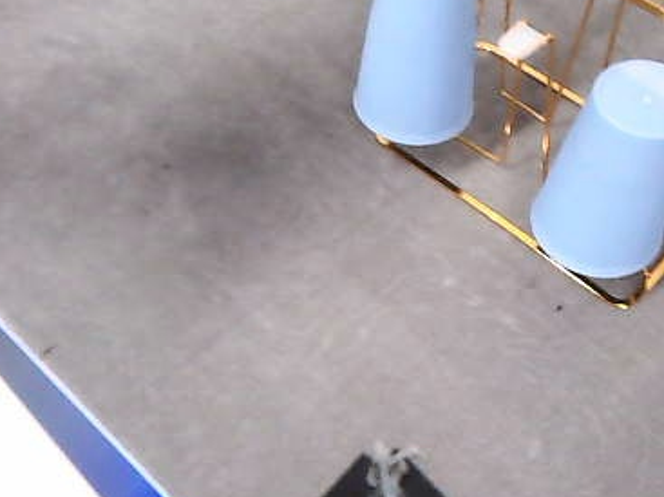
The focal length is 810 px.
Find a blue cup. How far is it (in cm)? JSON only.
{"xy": [418, 60], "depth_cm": 48.0}
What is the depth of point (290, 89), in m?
0.621
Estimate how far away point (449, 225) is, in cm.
55.9
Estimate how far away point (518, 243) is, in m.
0.551
